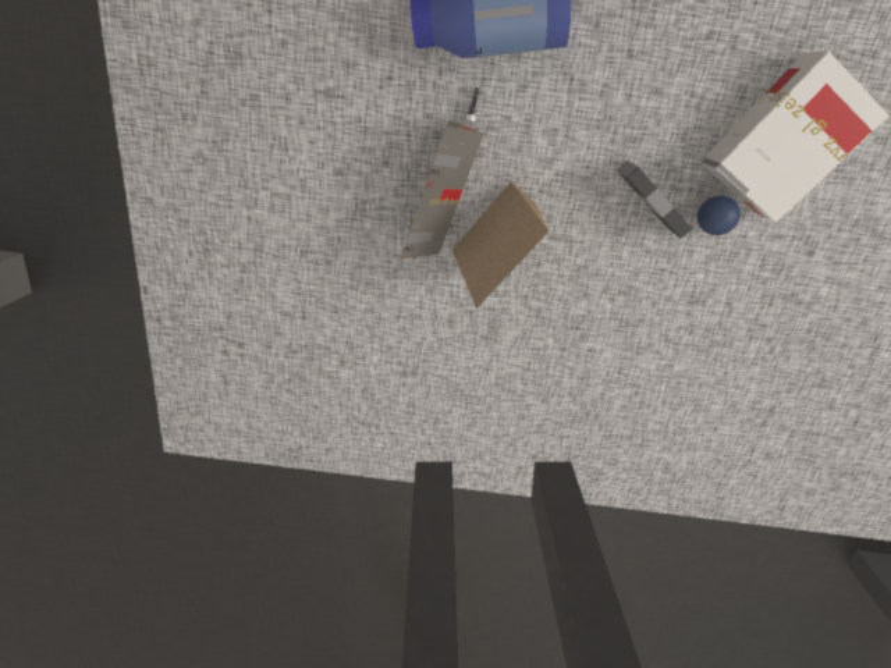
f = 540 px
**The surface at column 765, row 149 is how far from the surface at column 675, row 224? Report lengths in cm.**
7.6 cm

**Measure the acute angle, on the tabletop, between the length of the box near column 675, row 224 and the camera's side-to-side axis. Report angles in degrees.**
44 degrees

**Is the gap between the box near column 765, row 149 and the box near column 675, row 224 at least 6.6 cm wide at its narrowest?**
nope

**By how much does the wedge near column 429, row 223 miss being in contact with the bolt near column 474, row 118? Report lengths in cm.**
0.5 cm

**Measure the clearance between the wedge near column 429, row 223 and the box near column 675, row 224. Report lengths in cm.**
10.8 cm

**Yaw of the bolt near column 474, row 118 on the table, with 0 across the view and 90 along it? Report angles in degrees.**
78 degrees

